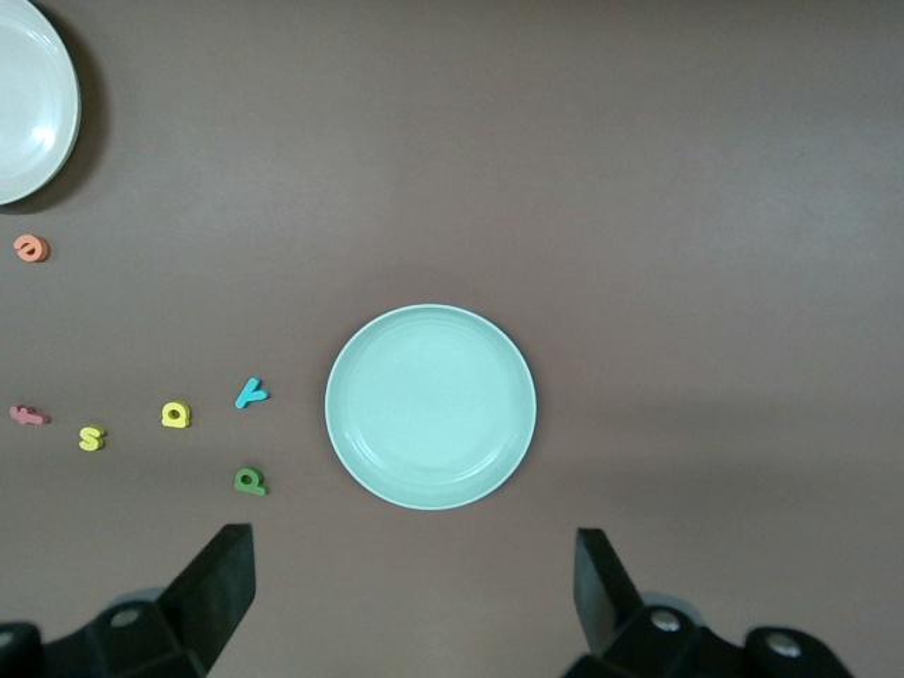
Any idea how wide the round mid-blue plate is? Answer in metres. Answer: 0.198
